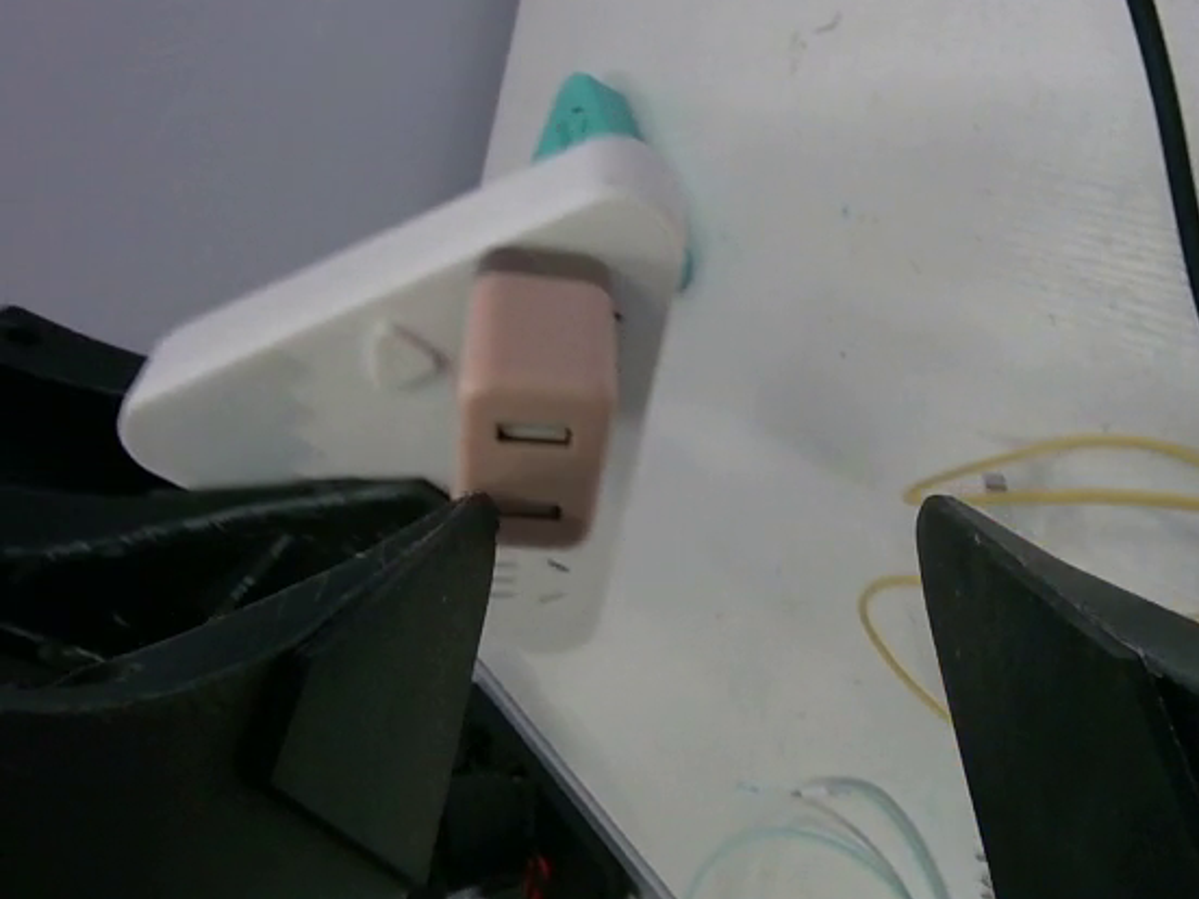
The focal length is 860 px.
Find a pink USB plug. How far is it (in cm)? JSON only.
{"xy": [537, 378], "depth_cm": 13.9}
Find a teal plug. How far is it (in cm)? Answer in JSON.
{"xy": [591, 109], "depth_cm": 47.8}
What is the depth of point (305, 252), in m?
0.614
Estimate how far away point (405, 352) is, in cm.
17.5
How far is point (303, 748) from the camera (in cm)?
8.0
